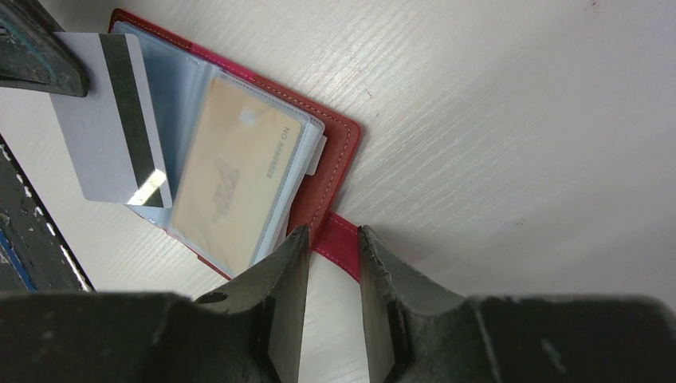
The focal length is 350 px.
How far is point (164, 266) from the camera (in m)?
0.21
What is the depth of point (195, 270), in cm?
20.0
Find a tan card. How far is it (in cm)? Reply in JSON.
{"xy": [234, 176], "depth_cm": 16.5}
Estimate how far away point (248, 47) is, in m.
0.16
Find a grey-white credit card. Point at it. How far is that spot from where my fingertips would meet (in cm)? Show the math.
Where the fingertips would meet: pixel (332, 231), depth ≈ 15.0 cm
Grey-white credit card: pixel (108, 131), depth ≈ 17.2 cm
Forward = object depth - fingertip depth = 17.2 - 15.0 = 2.2 cm
Right of the fingertips ≈ -11.3 cm
Down from the fingertips ≈ -4.8 cm
Straight-line distance = √(forward² + right² + down²) = √(2.2² + (-11.3)² + (-4.8)²) = 12.5 cm
